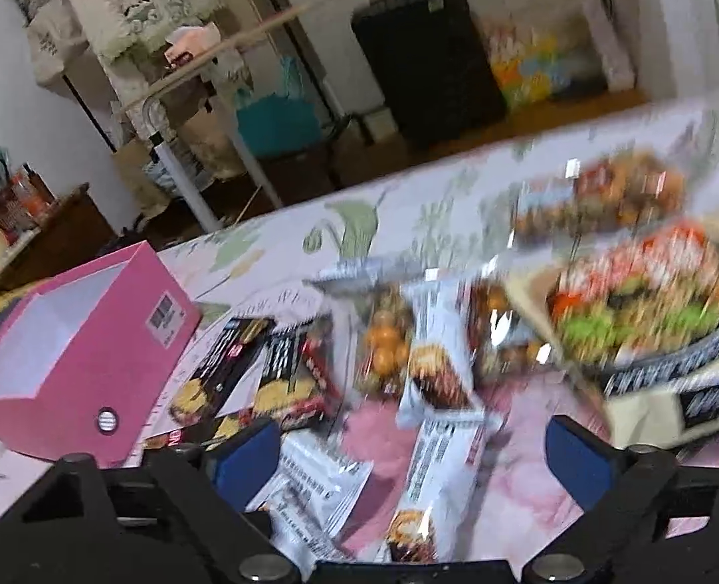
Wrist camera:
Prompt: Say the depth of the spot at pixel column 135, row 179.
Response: 1.89 m.

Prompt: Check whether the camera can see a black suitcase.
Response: Yes.

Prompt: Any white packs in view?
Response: Yes.

